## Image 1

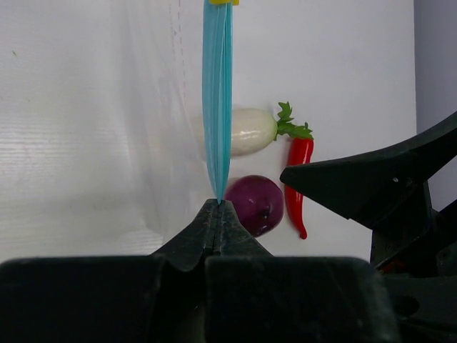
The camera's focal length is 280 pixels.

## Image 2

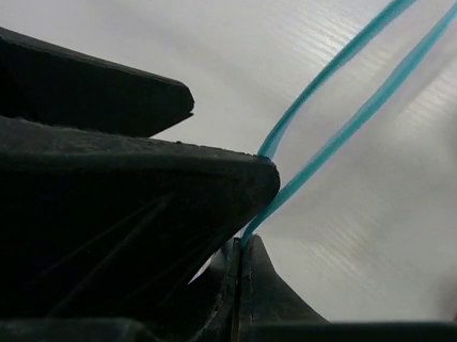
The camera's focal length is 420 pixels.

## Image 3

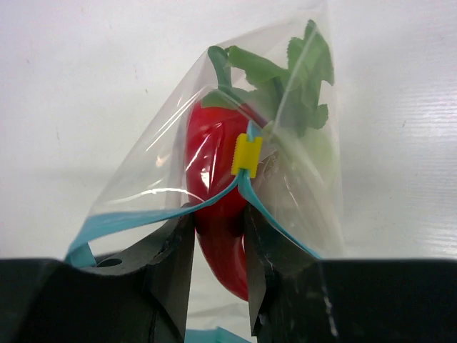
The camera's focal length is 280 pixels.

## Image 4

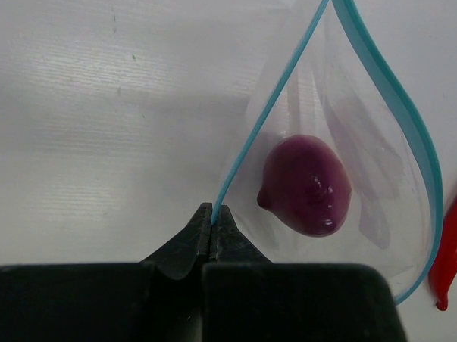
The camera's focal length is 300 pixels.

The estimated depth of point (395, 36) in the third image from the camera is 217 mm.
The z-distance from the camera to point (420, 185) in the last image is 300 mm.
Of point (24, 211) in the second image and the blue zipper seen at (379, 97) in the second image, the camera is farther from the blue zipper seen at (379, 97) in the second image.
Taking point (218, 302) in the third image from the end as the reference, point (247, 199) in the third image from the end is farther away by 26 mm.
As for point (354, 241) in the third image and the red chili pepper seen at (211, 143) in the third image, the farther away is point (354, 241) in the third image.
